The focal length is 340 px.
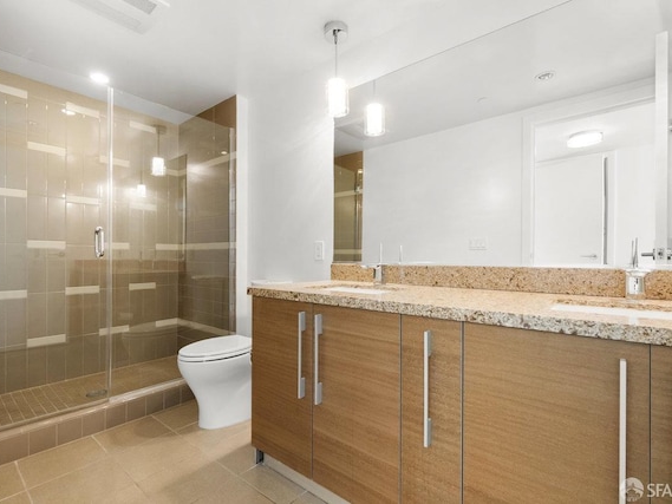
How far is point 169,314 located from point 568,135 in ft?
9.85

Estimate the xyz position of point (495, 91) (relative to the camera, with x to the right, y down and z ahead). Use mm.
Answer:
(714, -719, 1523)

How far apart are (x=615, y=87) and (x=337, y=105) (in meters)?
1.23

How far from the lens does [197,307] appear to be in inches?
115

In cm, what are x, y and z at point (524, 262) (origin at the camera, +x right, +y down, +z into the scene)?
(79, 4, 142)

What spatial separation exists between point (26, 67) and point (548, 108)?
122 inches

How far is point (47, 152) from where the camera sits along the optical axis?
8.09 feet

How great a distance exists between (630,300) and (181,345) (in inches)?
116

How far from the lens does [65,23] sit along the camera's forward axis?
1873mm

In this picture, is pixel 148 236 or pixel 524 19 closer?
pixel 524 19

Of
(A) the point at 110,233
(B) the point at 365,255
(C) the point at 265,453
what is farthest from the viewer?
(A) the point at 110,233

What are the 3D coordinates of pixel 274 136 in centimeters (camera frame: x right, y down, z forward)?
(-45, -84, 251)

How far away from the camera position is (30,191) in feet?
7.87

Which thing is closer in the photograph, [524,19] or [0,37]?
[524,19]

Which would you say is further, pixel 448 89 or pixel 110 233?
pixel 110 233

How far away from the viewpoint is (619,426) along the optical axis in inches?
29.3

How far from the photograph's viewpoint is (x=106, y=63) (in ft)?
7.46

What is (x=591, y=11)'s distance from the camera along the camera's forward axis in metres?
1.28

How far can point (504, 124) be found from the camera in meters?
1.48

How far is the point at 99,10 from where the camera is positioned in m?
1.70

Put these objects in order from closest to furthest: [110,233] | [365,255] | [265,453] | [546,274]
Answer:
[546,274] < [265,453] < [365,255] < [110,233]

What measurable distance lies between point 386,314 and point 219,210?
82.3 inches

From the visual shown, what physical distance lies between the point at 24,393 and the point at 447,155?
2.99 metres
